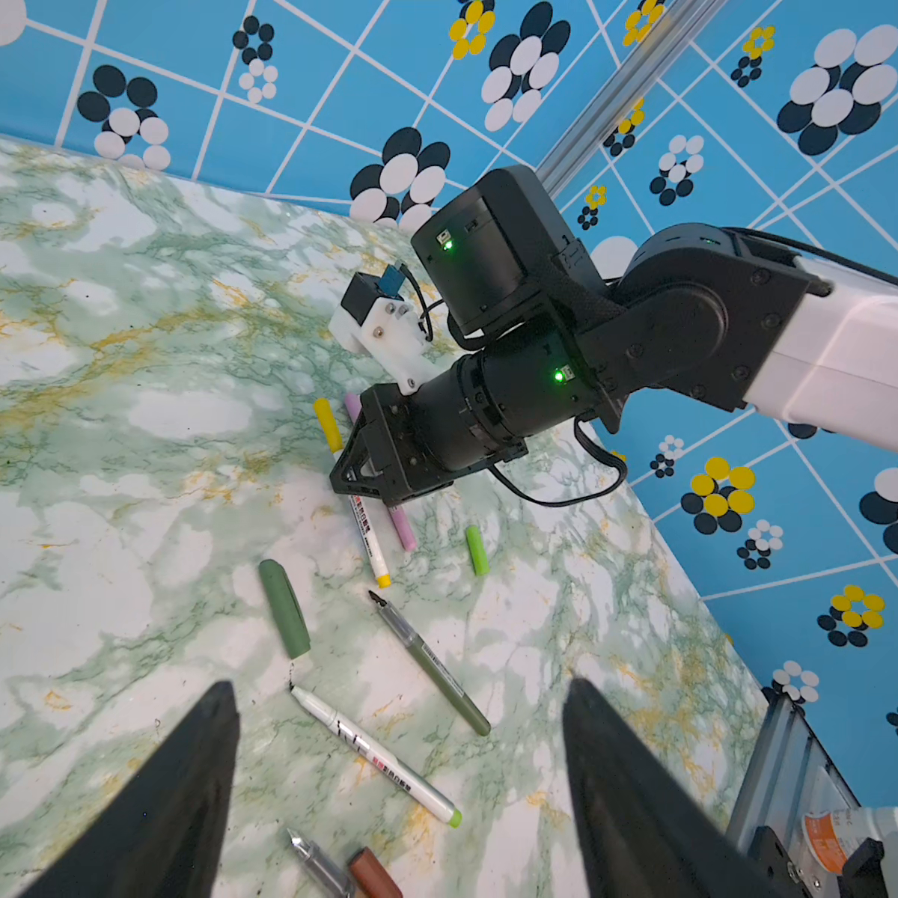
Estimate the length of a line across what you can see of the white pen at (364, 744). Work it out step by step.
True size ≈ 13.0 cm
Edges: (289, 683), (459, 822)
Size in pixels = sqrt((459 - 289)^2 + (822 - 683)^2) = 220 px
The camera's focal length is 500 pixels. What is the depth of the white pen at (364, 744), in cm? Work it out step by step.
Distance = focal length * true size / size in pixels = 500 * 13.0 / 220 = 29.5 cm
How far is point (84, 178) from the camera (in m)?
0.411
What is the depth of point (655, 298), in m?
0.219
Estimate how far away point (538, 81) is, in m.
0.650
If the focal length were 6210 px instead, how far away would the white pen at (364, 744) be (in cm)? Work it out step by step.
Distance = focal length * true size / size in pixels = 6210 * 13.0 / 220 = 367.0 cm
